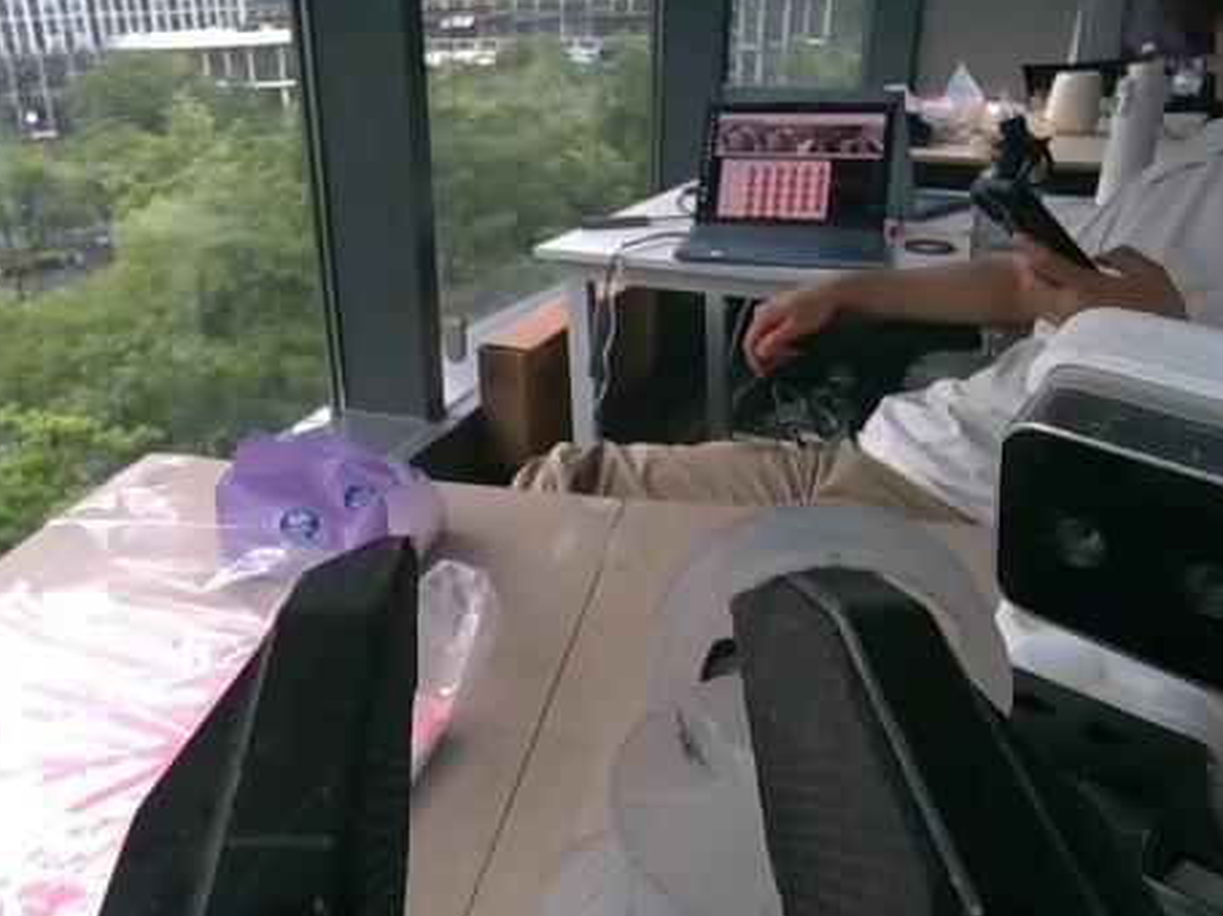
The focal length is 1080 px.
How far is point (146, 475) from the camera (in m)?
0.715
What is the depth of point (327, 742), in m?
0.069
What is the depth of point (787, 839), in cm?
9.0
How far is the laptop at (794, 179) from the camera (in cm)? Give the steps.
Physical size ~ 26.4 cm
Endpoints: (700, 175), (891, 185)
Apparent size = sqrt((891 - 700)**2 + (185 - 175)**2) = 191 px
Depth = focal length * physical size / apparent size = 1080 * 26.4 / 191 = 149.3 cm
